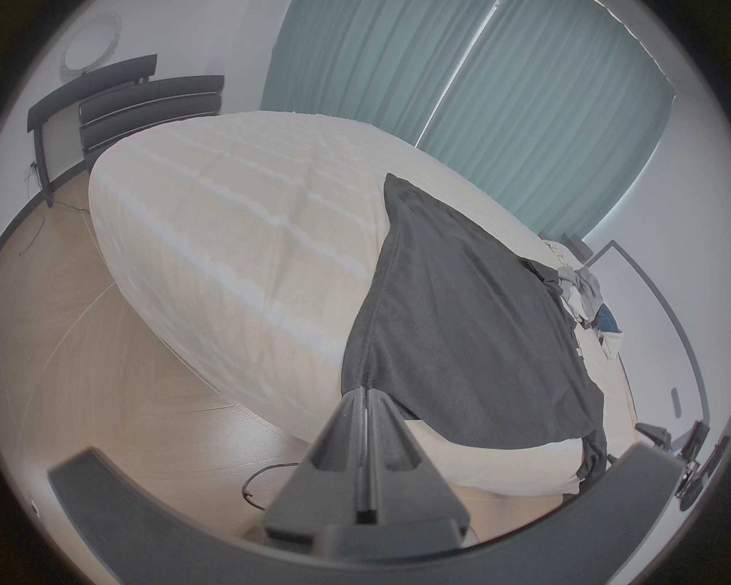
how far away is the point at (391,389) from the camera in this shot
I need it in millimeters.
Around 117 millimeters.
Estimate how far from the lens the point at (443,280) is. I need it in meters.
Around 0.207 meters.
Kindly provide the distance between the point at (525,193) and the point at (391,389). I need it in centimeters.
Around 188.3 centimeters.
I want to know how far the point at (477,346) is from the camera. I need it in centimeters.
Around 17.2 centimeters.
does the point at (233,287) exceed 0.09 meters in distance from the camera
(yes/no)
Yes.
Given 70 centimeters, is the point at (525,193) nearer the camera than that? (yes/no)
No.
